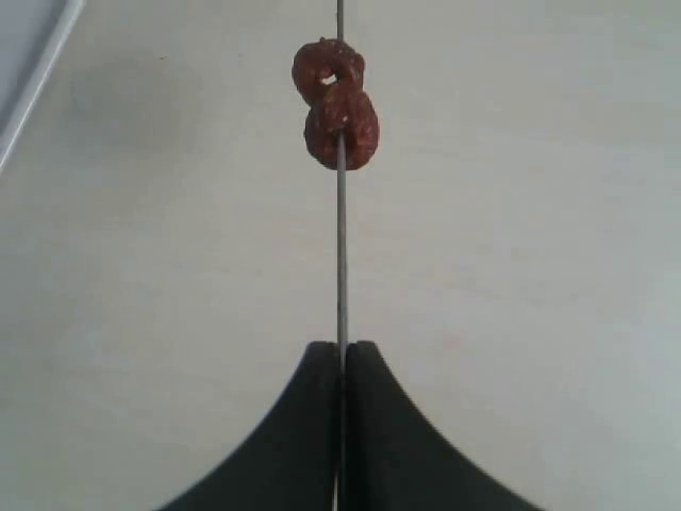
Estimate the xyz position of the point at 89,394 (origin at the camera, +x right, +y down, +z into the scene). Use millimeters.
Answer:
(-115, 74, 245)

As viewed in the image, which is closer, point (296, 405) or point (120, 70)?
point (296, 405)

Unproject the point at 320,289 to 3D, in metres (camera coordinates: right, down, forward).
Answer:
(-0.009, 0.026, 0.253)

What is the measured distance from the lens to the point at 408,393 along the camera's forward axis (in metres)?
0.248

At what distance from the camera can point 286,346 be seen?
0.249 meters

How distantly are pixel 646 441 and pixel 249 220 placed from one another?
214mm

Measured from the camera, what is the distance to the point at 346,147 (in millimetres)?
139

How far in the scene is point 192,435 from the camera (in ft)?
0.797

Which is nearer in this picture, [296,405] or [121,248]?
[296,405]

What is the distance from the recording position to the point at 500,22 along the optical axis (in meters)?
0.275

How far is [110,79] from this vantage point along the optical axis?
26.6 centimetres

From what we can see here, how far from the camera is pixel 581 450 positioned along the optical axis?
24.6 centimetres

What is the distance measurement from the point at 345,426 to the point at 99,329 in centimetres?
18.2

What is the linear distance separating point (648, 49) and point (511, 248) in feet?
0.422

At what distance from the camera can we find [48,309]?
0.249 meters

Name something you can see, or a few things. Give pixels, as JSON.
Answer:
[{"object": "thin metal skewer", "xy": [341, 245]}]

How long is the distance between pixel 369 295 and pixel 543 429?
0.101 m

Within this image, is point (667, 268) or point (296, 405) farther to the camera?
point (667, 268)
